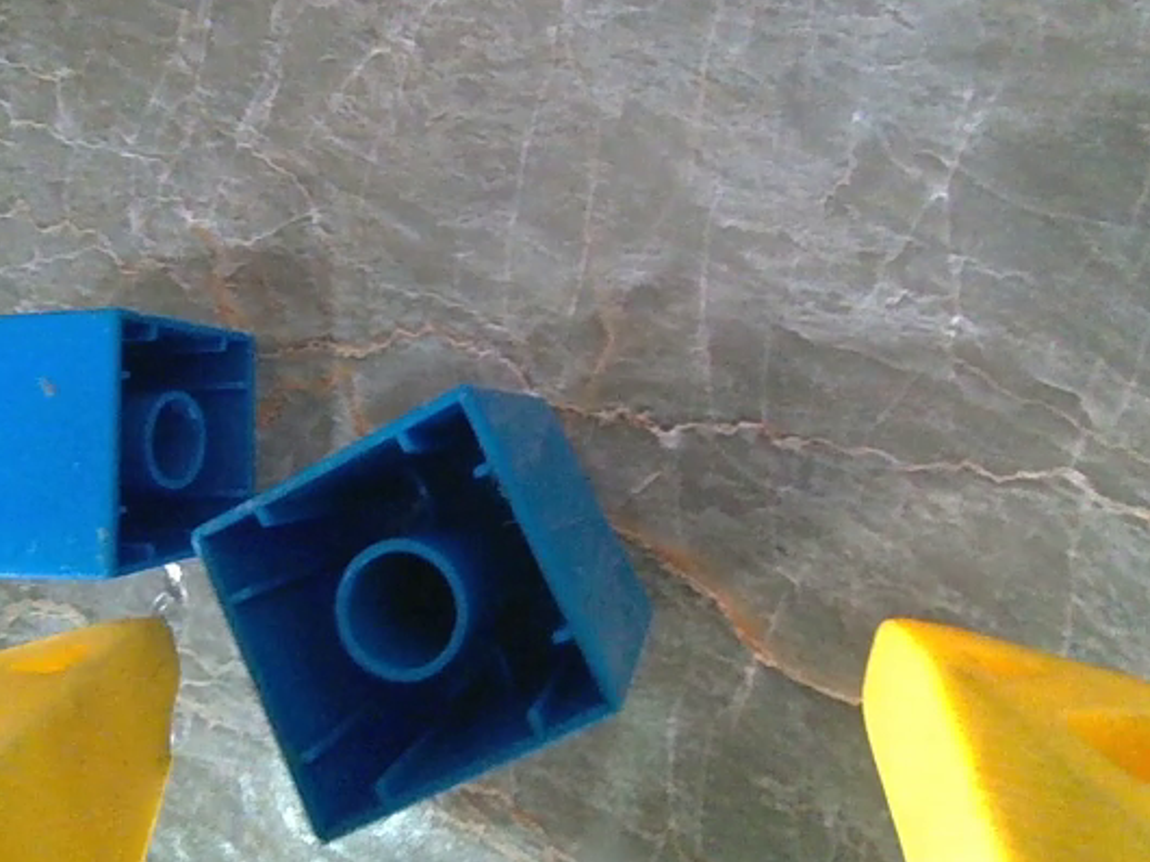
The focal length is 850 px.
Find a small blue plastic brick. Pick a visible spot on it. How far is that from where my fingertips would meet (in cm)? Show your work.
Where the fingertips would meet: pixel (524, 661), depth ≈ 9.3 cm
Small blue plastic brick: pixel (378, 622), depth ≈ 8.8 cm
Forward = object depth - fingertip depth = 8.8 - 9.3 = -0.5 cm
Right of the fingertips ≈ -1.5 cm
Down from the fingertips ≈ -0.6 cm
Total distance = √(forward² + right² + down²) = √((-0.5)² + (-1.5)² + (-0.6)²) = 1.7 cm
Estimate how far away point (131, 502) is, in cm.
10.7
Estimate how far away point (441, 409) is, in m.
0.08
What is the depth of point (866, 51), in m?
0.11
